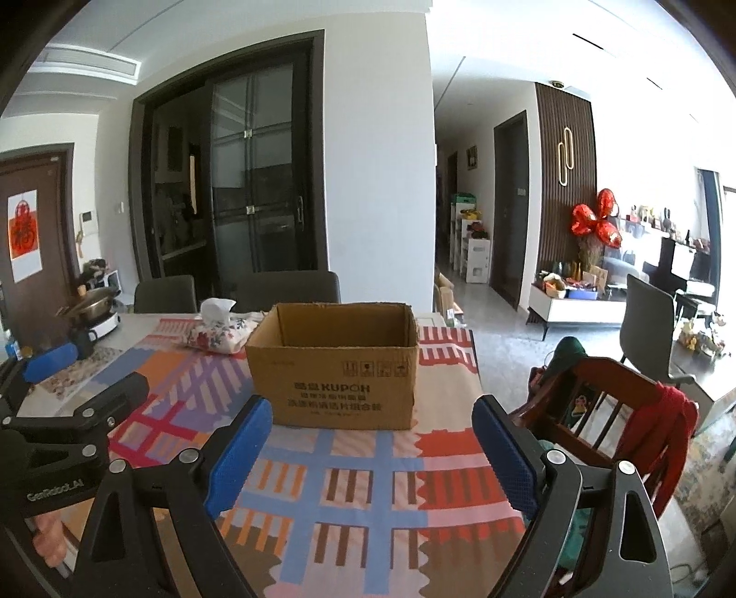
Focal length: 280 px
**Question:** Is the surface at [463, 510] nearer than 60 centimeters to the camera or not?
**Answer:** Yes.

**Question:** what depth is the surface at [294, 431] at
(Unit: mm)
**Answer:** 405 millimeters.

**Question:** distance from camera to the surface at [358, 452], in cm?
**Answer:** 37.0 centimeters.

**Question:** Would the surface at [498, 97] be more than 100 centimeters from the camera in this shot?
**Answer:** Yes.

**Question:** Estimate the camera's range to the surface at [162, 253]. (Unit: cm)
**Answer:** 224.0 centimeters.

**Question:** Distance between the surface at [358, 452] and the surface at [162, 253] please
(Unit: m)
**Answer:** 2.930 meters.

